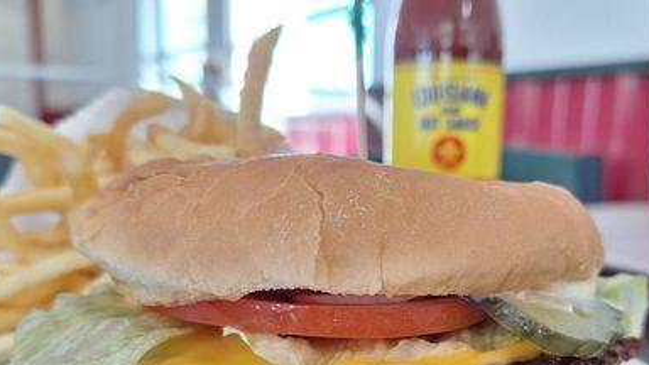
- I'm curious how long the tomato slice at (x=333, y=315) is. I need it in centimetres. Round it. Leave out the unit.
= 7
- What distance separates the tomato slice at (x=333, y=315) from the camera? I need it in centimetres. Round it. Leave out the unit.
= 23
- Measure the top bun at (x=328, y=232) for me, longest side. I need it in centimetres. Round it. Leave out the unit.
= 11
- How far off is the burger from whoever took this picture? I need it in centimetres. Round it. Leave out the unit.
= 23
